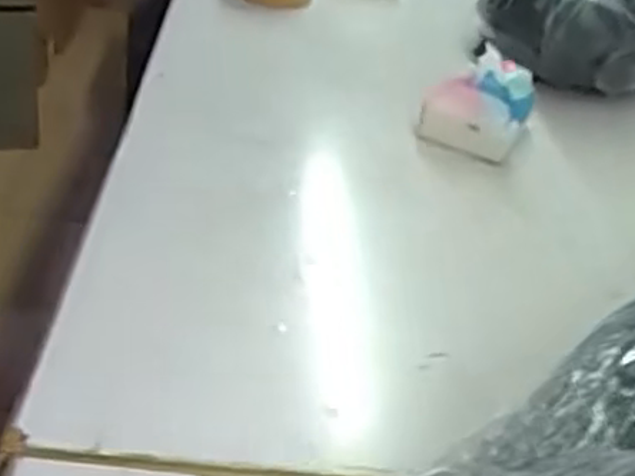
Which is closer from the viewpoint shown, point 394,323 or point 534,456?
point 534,456

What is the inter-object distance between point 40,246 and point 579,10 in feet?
4.738

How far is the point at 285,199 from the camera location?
0.778 m

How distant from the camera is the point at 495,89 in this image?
886mm

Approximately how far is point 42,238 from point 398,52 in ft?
3.889

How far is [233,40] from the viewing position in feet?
3.773

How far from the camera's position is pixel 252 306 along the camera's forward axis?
2.101ft

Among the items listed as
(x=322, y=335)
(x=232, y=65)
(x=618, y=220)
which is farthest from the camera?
(x=232, y=65)

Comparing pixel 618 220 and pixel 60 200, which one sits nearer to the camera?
pixel 618 220

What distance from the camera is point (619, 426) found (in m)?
0.396

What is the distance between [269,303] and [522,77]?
44.6 centimetres

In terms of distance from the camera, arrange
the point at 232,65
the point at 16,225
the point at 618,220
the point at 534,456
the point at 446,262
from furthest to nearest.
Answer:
the point at 16,225, the point at 232,65, the point at 618,220, the point at 446,262, the point at 534,456

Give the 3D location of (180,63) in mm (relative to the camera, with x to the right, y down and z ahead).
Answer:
(-162, -208, 1036)

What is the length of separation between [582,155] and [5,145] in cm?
166.3

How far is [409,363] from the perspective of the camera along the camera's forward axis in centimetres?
62.7

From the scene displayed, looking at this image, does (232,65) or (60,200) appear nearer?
(232,65)

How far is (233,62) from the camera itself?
42.94 inches

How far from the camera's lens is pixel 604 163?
97.6 cm

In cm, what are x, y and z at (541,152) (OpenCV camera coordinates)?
(24.3, -9.4, 95.7)

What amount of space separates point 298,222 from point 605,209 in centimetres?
31.4

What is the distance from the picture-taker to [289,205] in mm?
772

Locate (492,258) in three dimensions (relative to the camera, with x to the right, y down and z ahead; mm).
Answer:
(150, 16, 762)

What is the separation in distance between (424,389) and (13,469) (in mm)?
268
